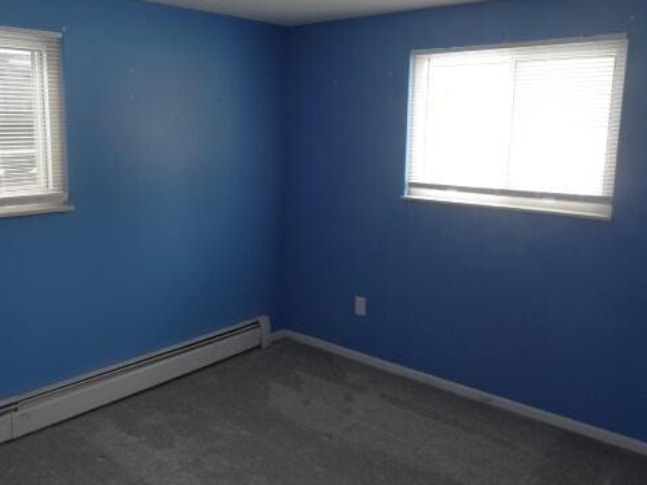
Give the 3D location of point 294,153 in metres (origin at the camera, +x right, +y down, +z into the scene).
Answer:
(-0.21, -0.62, 3.90)

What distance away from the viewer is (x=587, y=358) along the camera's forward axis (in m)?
2.91

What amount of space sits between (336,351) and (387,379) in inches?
19.1

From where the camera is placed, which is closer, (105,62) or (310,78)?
(105,62)

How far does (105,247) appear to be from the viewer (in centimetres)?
297

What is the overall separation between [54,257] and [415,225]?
2008 millimetres

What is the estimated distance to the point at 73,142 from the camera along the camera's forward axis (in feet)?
8.96

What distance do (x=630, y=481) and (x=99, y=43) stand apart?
319cm

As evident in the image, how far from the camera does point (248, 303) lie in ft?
12.7

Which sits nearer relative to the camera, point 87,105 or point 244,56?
point 87,105

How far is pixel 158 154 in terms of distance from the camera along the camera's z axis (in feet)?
10.3

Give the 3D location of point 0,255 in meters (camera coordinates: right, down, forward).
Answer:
(-1.51, 0.06, 2.55)

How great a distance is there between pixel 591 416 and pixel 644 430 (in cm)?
23

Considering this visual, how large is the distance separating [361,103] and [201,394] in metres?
1.97

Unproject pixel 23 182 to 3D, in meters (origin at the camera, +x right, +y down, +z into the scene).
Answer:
(-1.46, -0.29, 2.65)

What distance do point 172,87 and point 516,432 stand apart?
259cm

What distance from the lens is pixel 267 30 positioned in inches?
144

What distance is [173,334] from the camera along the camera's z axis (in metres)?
3.41

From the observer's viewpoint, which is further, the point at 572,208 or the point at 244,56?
the point at 244,56

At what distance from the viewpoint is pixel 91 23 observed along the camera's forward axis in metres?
2.70

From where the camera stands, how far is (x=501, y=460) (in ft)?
8.89
